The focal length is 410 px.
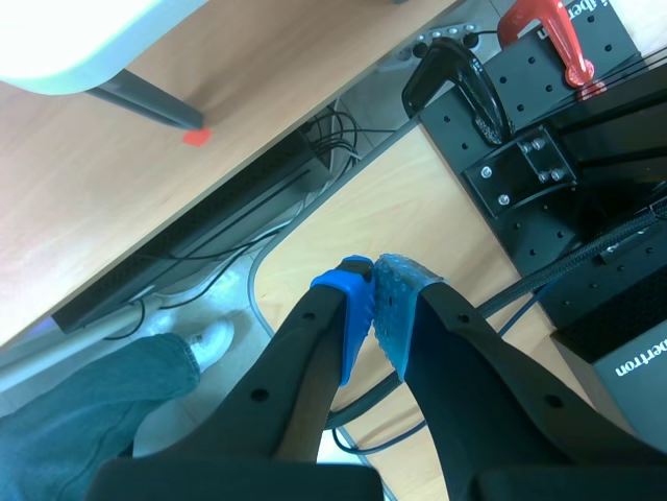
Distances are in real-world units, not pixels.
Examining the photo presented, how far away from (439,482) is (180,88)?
1.617 feet

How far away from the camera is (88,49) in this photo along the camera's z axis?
195mm

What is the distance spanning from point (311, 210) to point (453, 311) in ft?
1.060

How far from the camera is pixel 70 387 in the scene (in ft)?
2.955

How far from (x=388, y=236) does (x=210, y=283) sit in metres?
0.901

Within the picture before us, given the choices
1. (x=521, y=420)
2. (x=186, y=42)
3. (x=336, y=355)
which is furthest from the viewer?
(x=186, y=42)

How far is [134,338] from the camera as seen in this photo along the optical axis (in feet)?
3.847

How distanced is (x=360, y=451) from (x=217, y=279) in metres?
0.858

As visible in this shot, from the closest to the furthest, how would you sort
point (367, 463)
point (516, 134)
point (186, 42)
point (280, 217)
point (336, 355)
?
point (336, 355) < point (516, 134) < point (186, 42) < point (367, 463) < point (280, 217)

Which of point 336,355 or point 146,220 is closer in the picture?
point 336,355

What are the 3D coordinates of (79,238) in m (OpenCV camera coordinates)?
(-0.275, -0.022, 0.434)

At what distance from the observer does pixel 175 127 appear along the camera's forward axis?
0.410 meters

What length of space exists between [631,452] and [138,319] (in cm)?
122.3

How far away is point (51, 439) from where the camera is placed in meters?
0.794

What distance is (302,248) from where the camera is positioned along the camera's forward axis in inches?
16.10

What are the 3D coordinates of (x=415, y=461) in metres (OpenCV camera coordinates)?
(0.084, 0.217, 0.436)

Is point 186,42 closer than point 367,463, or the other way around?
point 186,42

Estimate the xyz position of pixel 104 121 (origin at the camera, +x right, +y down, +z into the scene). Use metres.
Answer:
(-0.236, -0.140, 0.413)

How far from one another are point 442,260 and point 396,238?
50 mm

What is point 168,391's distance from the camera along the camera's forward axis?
1.029m

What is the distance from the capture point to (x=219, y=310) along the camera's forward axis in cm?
120.8

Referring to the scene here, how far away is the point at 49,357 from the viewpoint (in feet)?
2.438

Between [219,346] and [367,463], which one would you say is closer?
[367,463]
